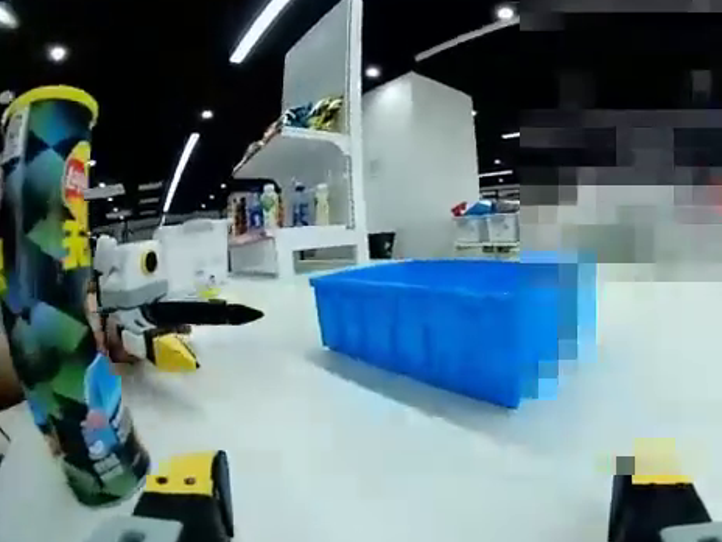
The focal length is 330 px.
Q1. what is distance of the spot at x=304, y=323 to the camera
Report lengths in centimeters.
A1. 46.5 centimetres

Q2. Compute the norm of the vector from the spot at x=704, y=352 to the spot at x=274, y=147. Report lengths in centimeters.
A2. 138.2 centimetres

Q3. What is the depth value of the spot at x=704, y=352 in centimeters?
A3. 16.3 centimetres

